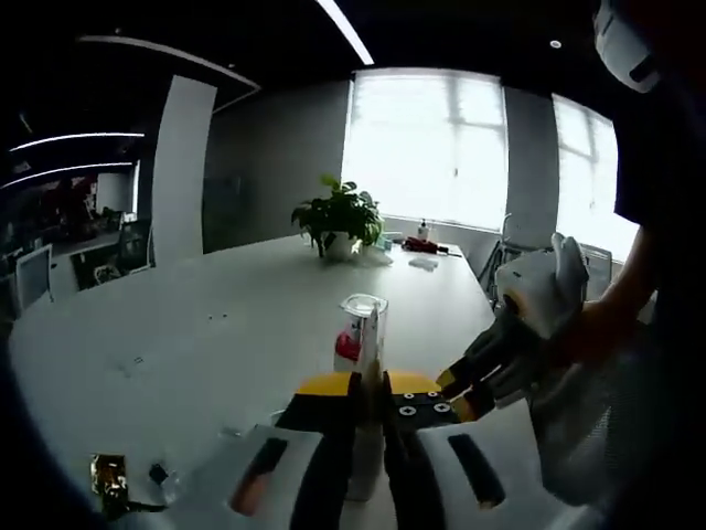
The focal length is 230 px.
Could you estimate how far the potted plant at pixel <337, 218> is from the camera?
A) 906mm
B) 1900mm
A)

How far is it from the spot at <352, 252> over to the potted plant at pixel <337, 218>?
A) 184mm
B) 86mm
A)

Please report the distance between the lens and the spot at <448, 375>.
A) 197mm
B) 96mm
A)

Which of the spot at <352, 252> and the spot at <280, 221> is at the greater distance from the camera?
A) the spot at <352, 252>
B) the spot at <280, 221>
B)

Which sits further from the lens, the spot at <463, 261> or the spot at <431, 362>?
A) the spot at <431, 362>
B) the spot at <463, 261>
B)

